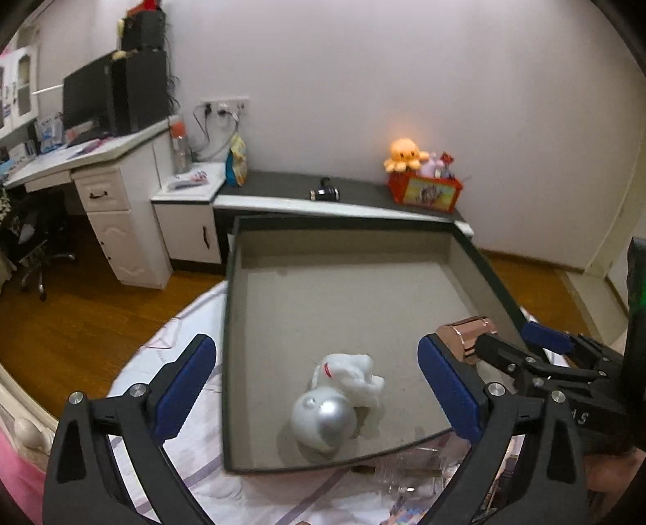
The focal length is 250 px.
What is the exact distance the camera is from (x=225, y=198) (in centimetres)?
98.1

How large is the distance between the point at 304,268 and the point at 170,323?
158mm

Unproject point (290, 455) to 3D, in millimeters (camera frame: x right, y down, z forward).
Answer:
(-22, 139, 142)

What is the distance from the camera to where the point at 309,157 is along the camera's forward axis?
117.8 cm

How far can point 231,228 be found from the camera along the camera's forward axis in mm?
1025

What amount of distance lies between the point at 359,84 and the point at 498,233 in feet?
4.376

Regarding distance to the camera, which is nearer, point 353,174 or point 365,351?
point 365,351

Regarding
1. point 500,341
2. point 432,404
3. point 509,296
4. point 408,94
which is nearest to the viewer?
point 500,341

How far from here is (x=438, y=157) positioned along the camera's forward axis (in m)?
1.154

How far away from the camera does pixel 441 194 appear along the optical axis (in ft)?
3.523

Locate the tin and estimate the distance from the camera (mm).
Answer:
[471,333], 177 mm

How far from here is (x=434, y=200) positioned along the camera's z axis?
109.6 centimetres

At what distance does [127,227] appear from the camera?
80.1 centimetres

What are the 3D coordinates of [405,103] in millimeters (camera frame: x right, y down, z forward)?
(396, -752, 982)

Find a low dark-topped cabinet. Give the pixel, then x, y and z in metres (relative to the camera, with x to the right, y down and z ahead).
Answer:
(362,197), at (0.177, -0.290, 1.102)

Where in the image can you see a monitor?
(88, 105)

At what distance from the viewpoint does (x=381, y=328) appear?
23.9cm

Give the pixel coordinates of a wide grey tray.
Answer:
(234, 323)

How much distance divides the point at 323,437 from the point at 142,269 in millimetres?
1193

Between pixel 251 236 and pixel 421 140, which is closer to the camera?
pixel 251 236

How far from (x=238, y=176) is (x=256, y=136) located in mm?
235
